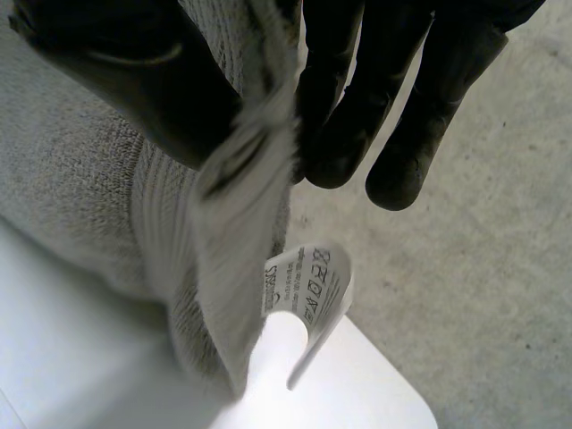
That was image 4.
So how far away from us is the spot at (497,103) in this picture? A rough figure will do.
About 580 mm
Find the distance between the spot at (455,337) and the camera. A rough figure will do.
About 640 mm
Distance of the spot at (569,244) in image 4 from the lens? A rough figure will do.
About 562 mm
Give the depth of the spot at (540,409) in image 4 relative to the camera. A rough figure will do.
About 602 mm
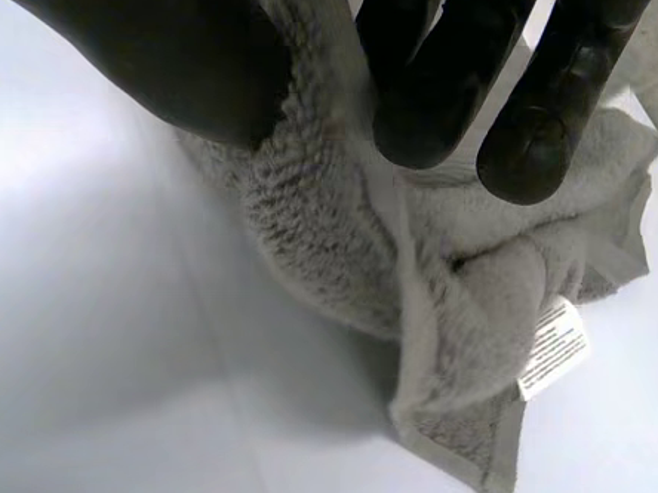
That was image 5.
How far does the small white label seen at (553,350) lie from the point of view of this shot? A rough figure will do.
About 357 mm
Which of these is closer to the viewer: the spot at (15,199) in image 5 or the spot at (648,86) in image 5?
The spot at (15,199) in image 5
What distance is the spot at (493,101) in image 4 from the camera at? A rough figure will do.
About 581 mm
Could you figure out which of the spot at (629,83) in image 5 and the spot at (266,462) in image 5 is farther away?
The spot at (629,83) in image 5
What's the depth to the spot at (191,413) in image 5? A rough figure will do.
About 238 mm
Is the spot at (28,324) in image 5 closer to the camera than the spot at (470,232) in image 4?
Yes
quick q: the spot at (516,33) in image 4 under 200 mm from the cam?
No
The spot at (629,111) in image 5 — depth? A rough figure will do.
About 569 mm
